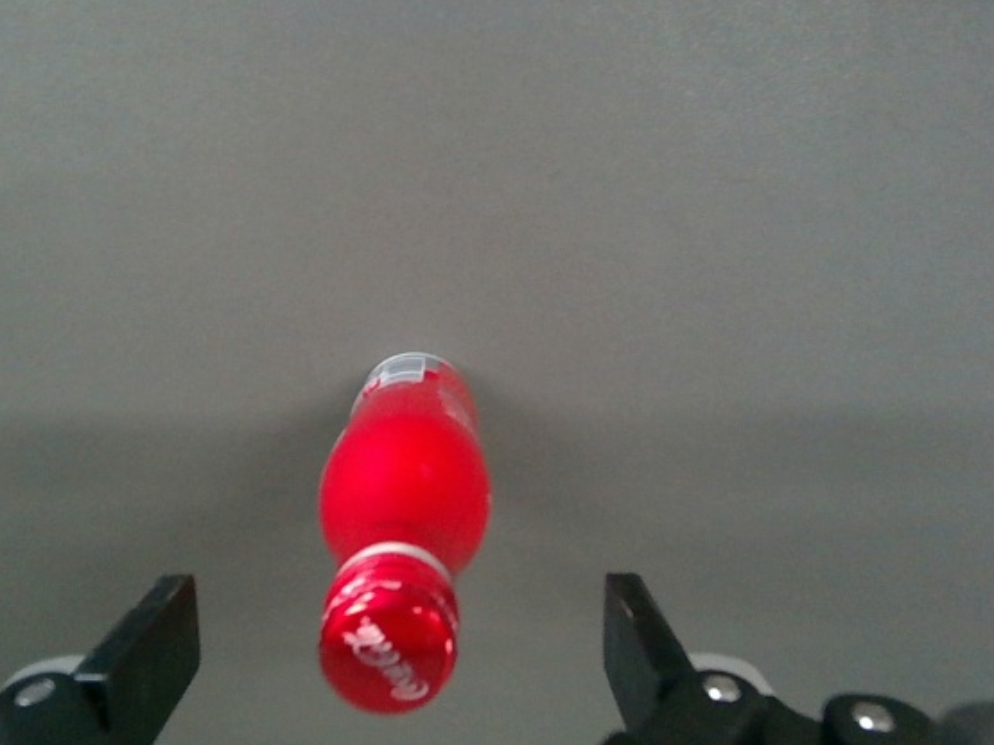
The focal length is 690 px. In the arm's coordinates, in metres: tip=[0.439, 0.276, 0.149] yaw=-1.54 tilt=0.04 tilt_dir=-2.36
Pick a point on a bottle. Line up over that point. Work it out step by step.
Bottle: pixel (402, 478)
Spot straight below the gripper: (393, 586)
Offset right in the image ≈ 0.001 m
Offset up in the image ≈ 0.014 m
Image right, in the arm's axes = (cos(yaw), sin(yaw)) = (cos(-1.54), sin(-1.54)) = (0.031, -1.000)
Image up, in the arm's axes = (-sin(yaw), cos(yaw)) = (1.000, 0.031)
Move = offset right * image right + offset up * image up = 0.001 * (0.031, -1.000) + 0.014 * (1.000, 0.031) = (0.014, -0.001) m
Target = tip + move = (0.439, 0.276) + (0.014, -0.001) = (0.453, 0.275) m
Distance to move = sqrt(0.014^2 + (-0.001)^2) = 0.014 m
Lined up before the move (within 0.02 m)? 0.014 < 0.02, so yes
